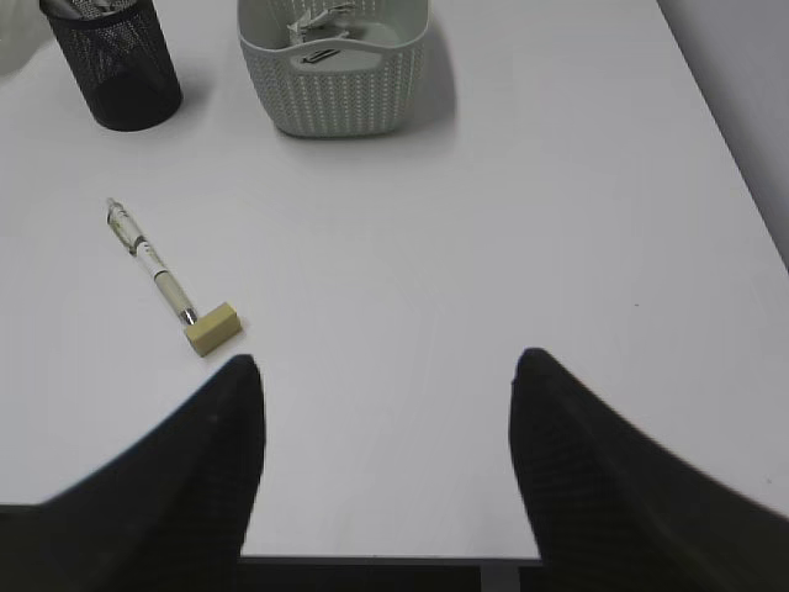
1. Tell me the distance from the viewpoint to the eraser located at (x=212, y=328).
0.370 meters
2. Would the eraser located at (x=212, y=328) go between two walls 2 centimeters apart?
no
